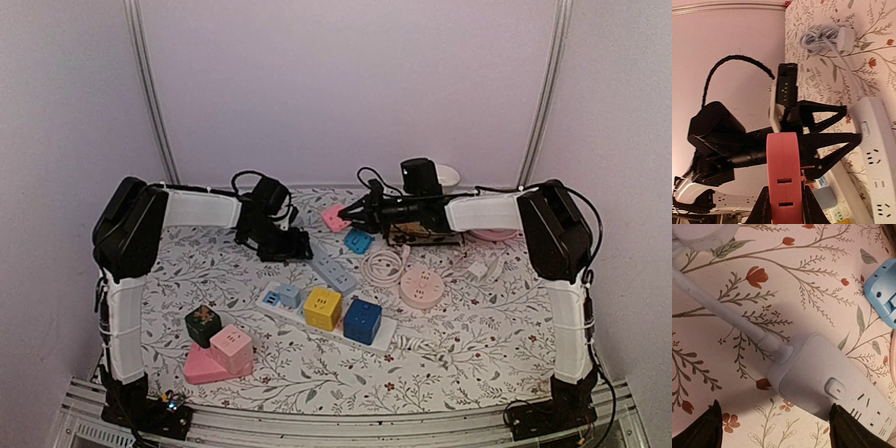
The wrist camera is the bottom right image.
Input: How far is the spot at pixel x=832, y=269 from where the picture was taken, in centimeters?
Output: 12.7 cm, roughly.
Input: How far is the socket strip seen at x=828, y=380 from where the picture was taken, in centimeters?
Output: 9.4 cm, roughly.
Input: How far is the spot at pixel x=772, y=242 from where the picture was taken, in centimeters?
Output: 10.6 cm, roughly.
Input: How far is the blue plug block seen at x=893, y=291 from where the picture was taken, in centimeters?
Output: 12.5 cm, roughly.
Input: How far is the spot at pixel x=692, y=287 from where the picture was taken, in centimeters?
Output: 8.5 cm, roughly.
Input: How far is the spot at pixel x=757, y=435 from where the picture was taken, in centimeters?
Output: 10.6 cm, roughly.
